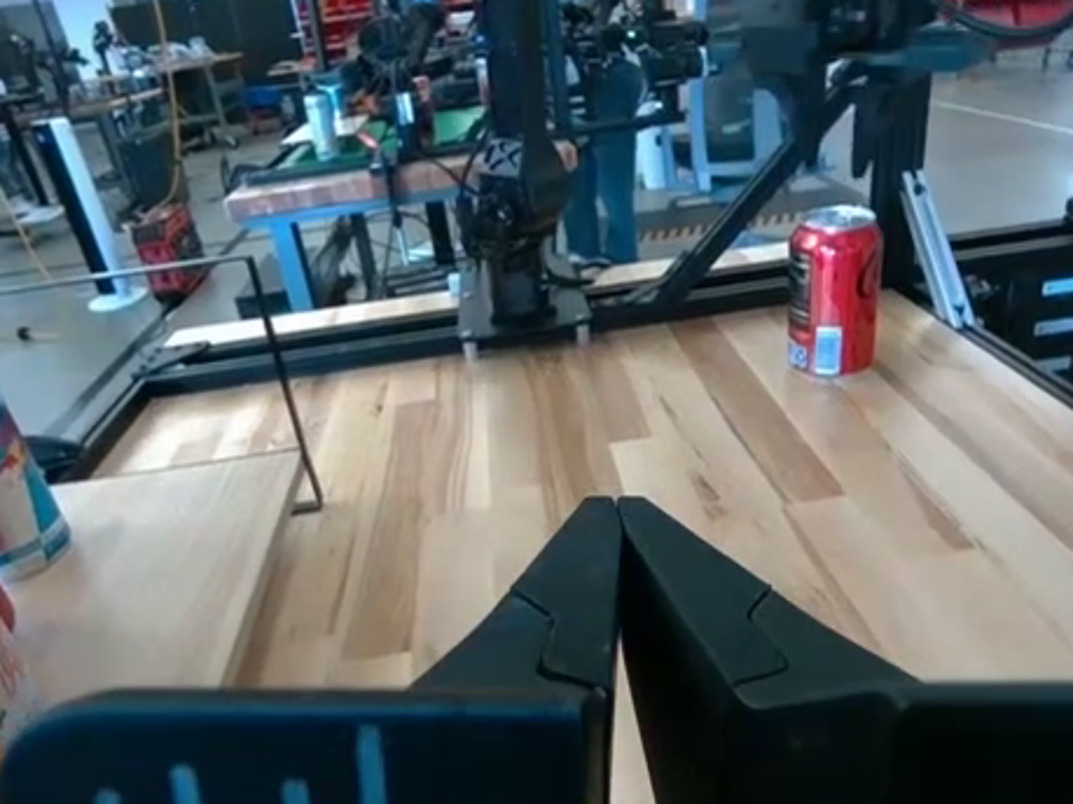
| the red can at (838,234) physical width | 6 cm |
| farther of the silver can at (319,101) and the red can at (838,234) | the silver can |
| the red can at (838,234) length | 13 cm |
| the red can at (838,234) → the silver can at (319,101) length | 173 cm |
